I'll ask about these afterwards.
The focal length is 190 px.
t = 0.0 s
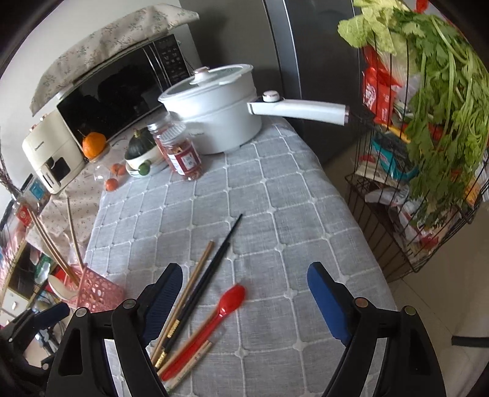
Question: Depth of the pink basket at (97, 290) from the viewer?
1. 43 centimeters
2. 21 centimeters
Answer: 2.

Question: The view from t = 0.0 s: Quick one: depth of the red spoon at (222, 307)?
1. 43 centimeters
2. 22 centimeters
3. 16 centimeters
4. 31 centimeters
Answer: 2.

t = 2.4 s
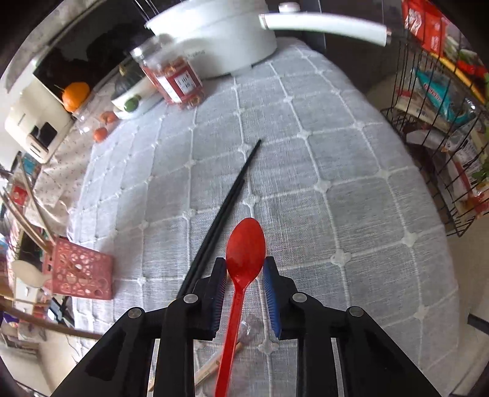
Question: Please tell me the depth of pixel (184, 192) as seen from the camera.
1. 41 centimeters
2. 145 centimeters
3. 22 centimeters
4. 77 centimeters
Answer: 3.

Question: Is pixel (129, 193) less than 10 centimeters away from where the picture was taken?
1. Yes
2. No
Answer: 2.

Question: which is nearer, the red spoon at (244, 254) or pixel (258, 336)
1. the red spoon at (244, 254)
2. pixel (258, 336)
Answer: 1.

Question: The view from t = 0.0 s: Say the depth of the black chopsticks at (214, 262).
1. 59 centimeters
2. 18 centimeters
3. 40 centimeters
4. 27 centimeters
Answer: 4.

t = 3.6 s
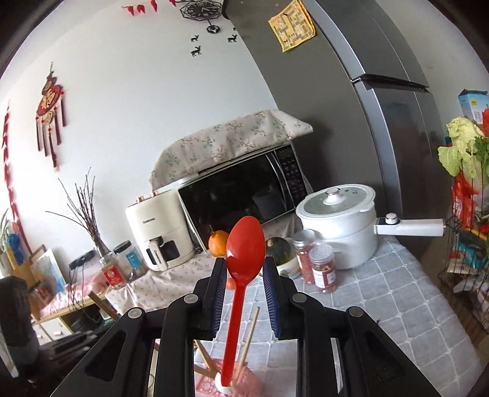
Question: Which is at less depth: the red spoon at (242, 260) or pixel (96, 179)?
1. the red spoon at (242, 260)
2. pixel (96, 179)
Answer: 1.

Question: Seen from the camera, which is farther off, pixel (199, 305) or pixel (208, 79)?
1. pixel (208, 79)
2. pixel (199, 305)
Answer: 1.

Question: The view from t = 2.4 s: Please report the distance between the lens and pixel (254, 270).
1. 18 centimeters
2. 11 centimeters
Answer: 2.

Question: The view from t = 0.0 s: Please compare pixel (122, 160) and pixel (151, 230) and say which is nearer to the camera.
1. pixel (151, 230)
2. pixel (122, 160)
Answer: 1.

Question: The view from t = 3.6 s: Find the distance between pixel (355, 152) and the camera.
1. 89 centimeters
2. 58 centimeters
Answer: 2.

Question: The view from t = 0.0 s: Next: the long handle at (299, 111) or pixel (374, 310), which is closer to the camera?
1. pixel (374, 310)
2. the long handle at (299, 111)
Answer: 1.

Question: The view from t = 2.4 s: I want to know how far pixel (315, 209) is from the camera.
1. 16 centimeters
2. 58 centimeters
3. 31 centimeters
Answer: 1.

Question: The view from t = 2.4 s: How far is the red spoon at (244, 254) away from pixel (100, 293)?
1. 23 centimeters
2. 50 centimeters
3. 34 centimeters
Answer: 1.

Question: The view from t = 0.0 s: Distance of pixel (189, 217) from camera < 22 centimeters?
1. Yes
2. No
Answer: 2.

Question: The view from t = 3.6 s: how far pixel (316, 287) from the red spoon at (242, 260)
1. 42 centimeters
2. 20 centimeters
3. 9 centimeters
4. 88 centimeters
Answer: 1.

